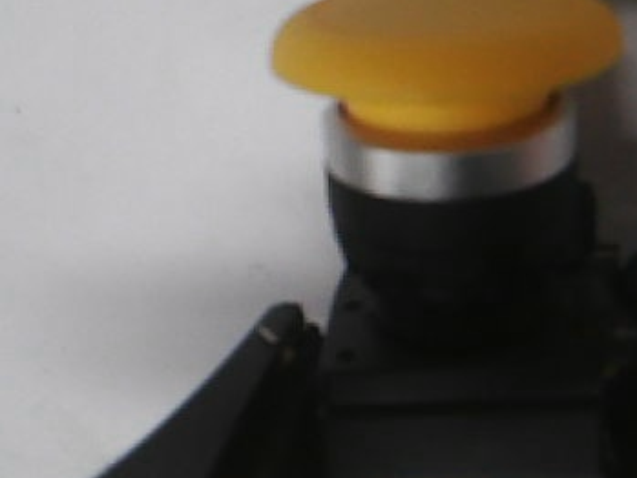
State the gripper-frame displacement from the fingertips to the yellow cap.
Head 0.4 centimetres left, 4.5 centimetres up and 1.1 centimetres back.
